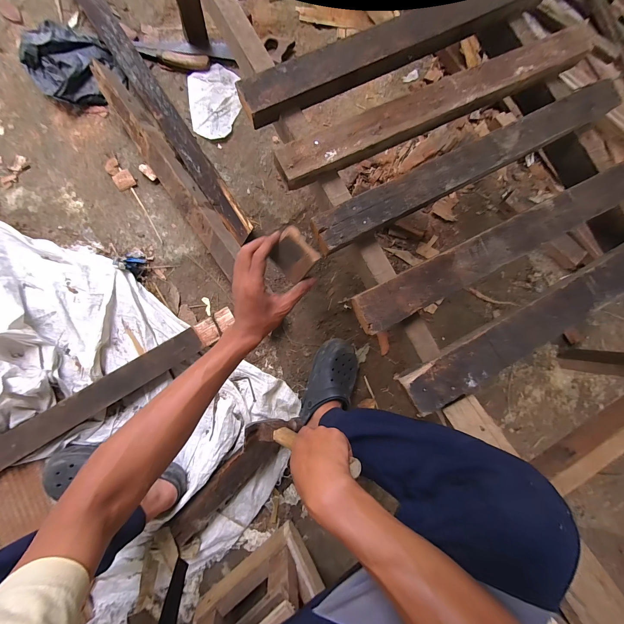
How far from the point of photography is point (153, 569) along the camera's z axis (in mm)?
593

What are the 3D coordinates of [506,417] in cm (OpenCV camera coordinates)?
(54.6, 29.7, 77.8)

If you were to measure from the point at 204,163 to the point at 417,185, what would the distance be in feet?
1.754

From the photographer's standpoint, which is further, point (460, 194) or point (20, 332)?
point (460, 194)

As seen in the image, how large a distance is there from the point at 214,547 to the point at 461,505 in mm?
632

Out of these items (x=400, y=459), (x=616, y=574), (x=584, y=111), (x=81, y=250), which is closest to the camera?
(x=400, y=459)

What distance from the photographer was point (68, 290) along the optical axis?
0.630 meters

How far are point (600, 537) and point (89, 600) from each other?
4.250 feet

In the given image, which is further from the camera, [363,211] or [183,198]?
[183,198]

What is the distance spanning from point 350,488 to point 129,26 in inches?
47.30

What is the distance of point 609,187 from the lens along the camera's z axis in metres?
0.479

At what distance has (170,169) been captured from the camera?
65.8 cm

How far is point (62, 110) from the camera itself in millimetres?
708

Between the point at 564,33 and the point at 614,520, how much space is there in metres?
1.195

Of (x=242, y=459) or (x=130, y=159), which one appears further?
(x=130, y=159)

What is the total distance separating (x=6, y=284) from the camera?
59.1 centimetres

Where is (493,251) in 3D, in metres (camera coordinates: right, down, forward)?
(0.292, -0.097, 0.445)

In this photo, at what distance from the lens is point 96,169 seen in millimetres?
708

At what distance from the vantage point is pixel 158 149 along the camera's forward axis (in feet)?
2.169

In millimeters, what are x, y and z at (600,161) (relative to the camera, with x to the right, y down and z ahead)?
(528, -275, 505)

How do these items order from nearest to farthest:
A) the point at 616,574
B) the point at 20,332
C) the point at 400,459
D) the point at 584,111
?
the point at 400,459
the point at 584,111
the point at 20,332
the point at 616,574

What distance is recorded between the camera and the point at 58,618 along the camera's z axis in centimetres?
19.5

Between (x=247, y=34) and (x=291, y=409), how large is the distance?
75.4 cm
